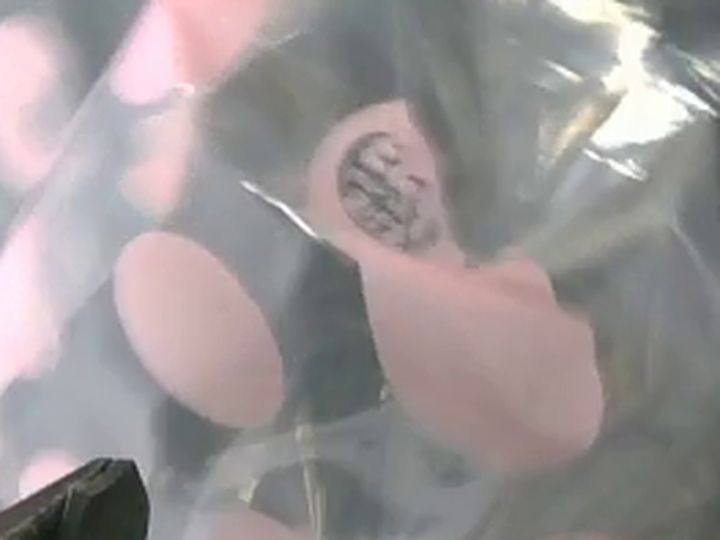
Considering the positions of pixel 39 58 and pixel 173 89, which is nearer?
pixel 173 89

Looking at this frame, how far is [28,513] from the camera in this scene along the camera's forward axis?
0.417 feet

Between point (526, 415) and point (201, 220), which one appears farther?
point (201, 220)

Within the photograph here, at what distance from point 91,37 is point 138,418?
3.41 inches

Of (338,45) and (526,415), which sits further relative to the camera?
(338,45)

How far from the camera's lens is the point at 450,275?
18.7 cm

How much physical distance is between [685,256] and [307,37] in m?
0.081

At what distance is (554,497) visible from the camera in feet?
0.593

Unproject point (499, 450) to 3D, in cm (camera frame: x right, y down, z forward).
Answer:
(2.4, 3.1, 18.2)

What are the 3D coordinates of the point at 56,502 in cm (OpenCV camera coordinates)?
(-3.6, 2.8, 13.1)

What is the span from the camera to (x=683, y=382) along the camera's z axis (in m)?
0.181

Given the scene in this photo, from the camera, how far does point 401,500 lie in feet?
0.622

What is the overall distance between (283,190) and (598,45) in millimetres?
63

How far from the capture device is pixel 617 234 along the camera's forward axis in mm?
186

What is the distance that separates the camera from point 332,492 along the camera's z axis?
0.196 metres

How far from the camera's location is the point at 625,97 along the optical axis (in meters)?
0.189
